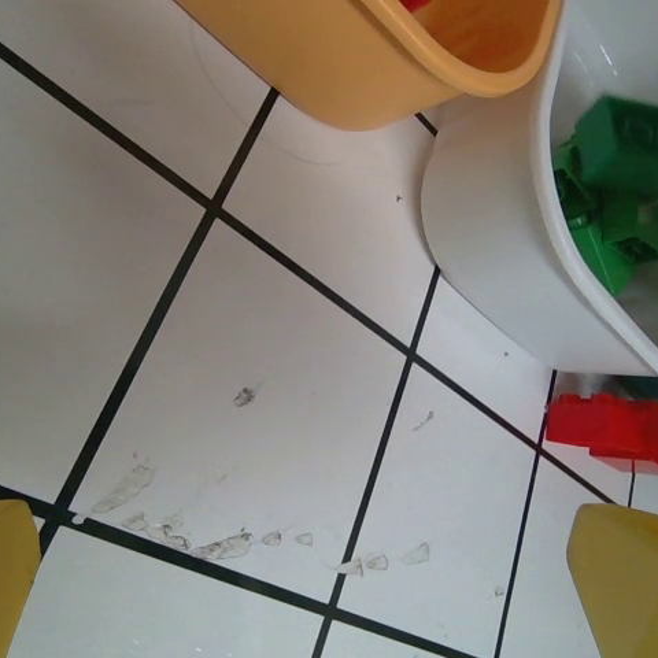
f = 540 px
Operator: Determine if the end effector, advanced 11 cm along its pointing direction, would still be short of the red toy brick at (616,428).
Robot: Yes.
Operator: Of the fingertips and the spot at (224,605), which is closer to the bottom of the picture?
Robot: The spot at (224,605) is nearer the bottom of the picture than the fingertips.
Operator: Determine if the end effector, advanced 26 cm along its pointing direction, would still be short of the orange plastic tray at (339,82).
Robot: No.
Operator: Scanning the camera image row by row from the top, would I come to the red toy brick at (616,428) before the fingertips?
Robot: Yes.
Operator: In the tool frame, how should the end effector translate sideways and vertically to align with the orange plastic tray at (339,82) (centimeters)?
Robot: The gripper should go 1.2 cm right and 6.7 cm up.
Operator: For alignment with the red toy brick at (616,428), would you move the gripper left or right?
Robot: Looks like right.
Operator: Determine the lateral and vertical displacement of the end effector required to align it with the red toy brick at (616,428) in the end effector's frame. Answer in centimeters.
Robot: To line the gripper up with the red toy brick at (616,428) in its own frame, it should move 14.8 cm right and 8.0 cm down.
